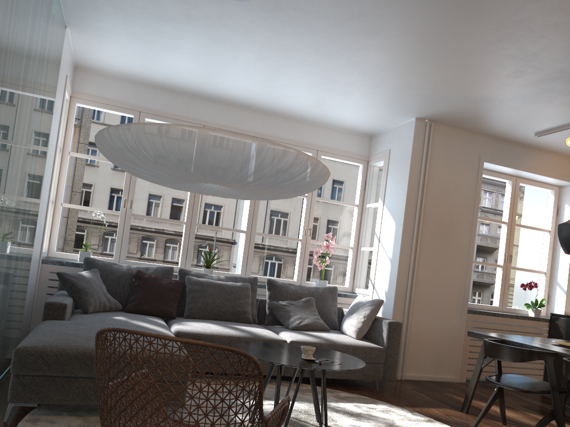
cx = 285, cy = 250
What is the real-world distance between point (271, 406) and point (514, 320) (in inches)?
139

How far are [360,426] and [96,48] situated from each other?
13.0 ft

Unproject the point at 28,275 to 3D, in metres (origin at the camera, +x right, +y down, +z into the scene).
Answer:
(-2.09, 0.20, 4.01)

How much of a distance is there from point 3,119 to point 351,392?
3.33m

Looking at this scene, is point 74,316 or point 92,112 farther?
point 92,112

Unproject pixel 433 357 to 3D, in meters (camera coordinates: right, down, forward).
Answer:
(1.61, 1.16, 5.36)

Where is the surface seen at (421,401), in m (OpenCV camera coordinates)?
(1.20, 1.33, 4.34)

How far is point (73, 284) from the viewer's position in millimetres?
4029

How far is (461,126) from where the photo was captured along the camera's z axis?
17.6 feet

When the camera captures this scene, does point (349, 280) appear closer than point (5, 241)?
No

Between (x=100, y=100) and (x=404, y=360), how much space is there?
4.18m

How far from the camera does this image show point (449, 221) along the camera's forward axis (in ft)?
17.8

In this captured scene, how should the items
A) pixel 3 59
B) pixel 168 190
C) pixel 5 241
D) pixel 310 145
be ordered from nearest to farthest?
pixel 3 59
pixel 5 241
pixel 310 145
pixel 168 190

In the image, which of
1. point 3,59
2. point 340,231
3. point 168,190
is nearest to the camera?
point 3,59

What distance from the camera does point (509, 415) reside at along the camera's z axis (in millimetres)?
4232

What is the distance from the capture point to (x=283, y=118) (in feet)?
19.0

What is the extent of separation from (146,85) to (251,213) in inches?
70.1

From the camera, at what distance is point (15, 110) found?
109 inches

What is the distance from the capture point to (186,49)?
427 cm

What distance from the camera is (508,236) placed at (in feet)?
19.6

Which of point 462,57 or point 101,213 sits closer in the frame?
point 462,57

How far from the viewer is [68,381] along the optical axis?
2733 millimetres

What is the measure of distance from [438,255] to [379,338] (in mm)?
1338
